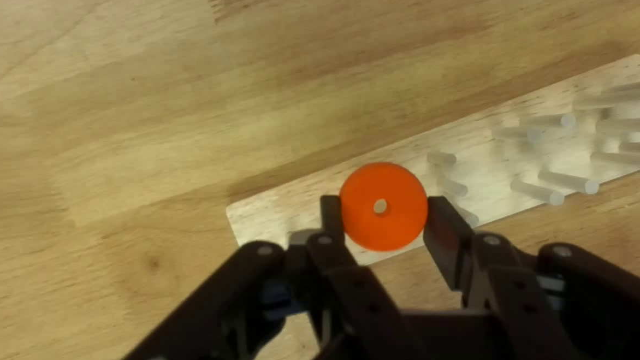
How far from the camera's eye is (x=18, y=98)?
0.684 ft

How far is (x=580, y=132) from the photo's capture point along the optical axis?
20.6cm

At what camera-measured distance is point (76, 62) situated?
0.206 metres

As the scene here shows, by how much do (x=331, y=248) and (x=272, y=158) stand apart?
0.100 m

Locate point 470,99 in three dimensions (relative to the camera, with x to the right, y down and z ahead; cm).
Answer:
(7.7, -4.2, 20.7)

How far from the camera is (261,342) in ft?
0.375

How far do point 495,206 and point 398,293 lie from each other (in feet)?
0.225

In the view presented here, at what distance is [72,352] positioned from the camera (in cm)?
22.4

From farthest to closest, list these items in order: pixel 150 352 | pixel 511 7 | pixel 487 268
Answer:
pixel 511 7
pixel 487 268
pixel 150 352

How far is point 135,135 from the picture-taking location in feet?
0.689

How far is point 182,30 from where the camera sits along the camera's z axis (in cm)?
20.4

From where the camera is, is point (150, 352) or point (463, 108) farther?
point (463, 108)

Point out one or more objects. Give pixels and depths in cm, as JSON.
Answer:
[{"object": "disk", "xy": [383, 231], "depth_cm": 16.2}]

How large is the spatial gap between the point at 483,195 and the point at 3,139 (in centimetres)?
25.7

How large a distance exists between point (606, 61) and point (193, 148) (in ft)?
0.709

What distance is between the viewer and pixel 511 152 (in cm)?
20.8

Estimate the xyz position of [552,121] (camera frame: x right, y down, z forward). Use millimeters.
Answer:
(103, -26, 181)

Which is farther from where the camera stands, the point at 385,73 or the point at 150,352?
the point at 385,73
